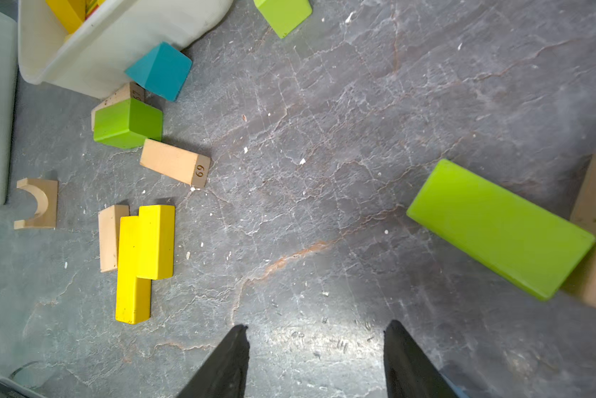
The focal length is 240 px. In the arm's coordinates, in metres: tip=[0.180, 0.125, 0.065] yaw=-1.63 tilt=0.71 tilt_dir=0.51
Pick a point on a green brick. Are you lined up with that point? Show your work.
Green brick: pixel (499, 229)
Going straight down, the gripper lands at: (354, 305)
Error right in the picture: about 0.069 m
Error up in the picture: about 0.042 m
Picture right, in the arm's axes = (cos(yaw), sin(yaw)) = (cos(-1.63), sin(-1.63)) = (-0.059, -0.998)
Picture up, in the arm's axes = (-sin(yaw), cos(yaw)) = (0.998, -0.059)
Move = error right * picture right + error up * picture up = 0.069 * (-0.059, -0.998) + 0.042 * (0.998, -0.059) = (0.038, -0.071) m
Goal = tip + move = (0.180, 0.125) + (0.038, -0.071) = (0.218, 0.054) m
Length of the move = sqrt(0.038^2 + (-0.071)^2) = 0.081 m
Lined up (within 0.02 m)? 0.081 >= 0.02, so no
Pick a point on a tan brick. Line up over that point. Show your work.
Tan brick: pixel (109, 239)
Going straight down, the gripper lands at: (354, 305)
Error right in the picture: about -0.247 m
Error up in the picture: about 0.035 m
Picture right, in the arm's axes = (cos(yaw), sin(yaw)) = (cos(-1.63), sin(-1.63)) = (-0.059, -0.998)
Picture up, in the arm's axes = (-sin(yaw), cos(yaw)) = (0.998, -0.059)
Move = error right * picture right + error up * picture up = -0.247 * (-0.059, -0.998) + 0.035 * (0.998, -0.059) = (0.050, 0.244) m
Goal = tip + move = (0.180, 0.125) + (0.050, 0.244) = (0.230, 0.369) m
Length of the move = sqrt(0.050^2 + 0.244^2) = 0.249 m
Lined up to begin with (within 0.02 m)? 0.249 >= 0.02, so no
